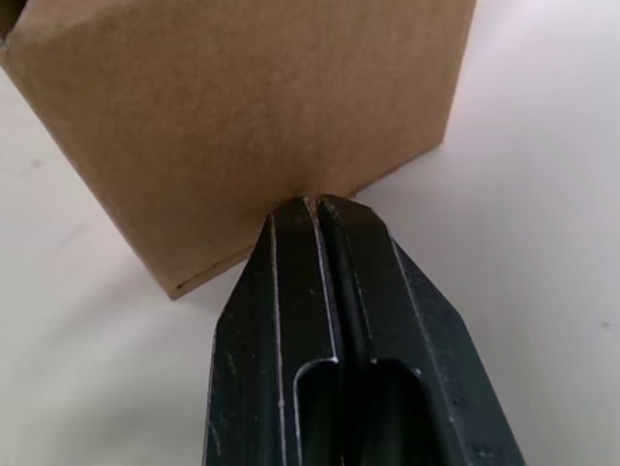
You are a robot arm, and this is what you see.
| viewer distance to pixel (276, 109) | 3 inches |
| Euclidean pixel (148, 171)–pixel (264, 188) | 1 inch |
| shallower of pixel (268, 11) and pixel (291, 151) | Pixel (268, 11) |
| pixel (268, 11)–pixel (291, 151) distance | 1 inch |
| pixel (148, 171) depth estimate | 3 inches |
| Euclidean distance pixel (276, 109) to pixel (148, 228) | 1 inch |
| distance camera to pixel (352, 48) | 3 inches |
